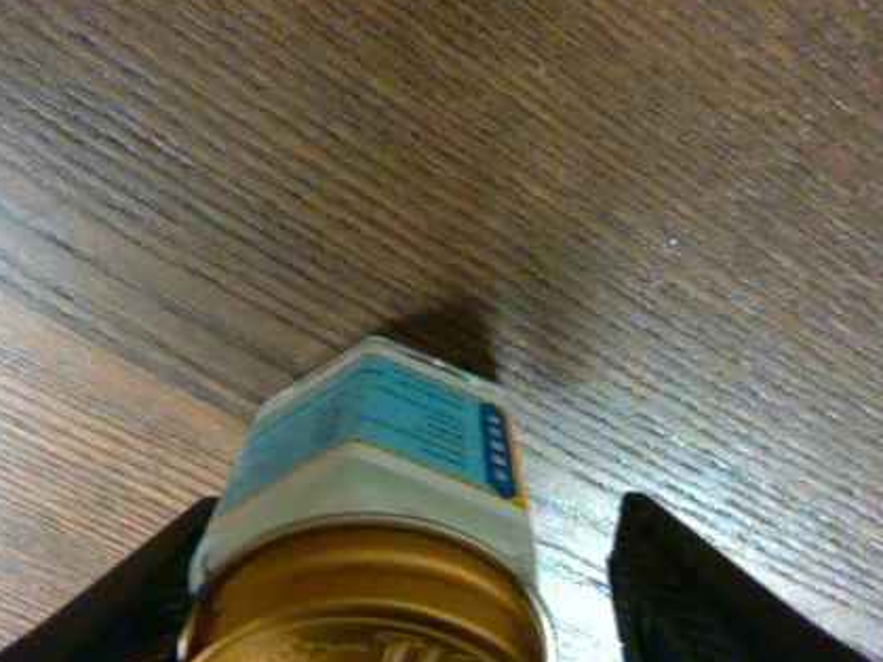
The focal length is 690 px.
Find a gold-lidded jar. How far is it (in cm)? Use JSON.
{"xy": [355, 595], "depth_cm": 6.0}
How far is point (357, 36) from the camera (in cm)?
9.3
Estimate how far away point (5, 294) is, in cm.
10.6
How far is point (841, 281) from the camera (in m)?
0.104
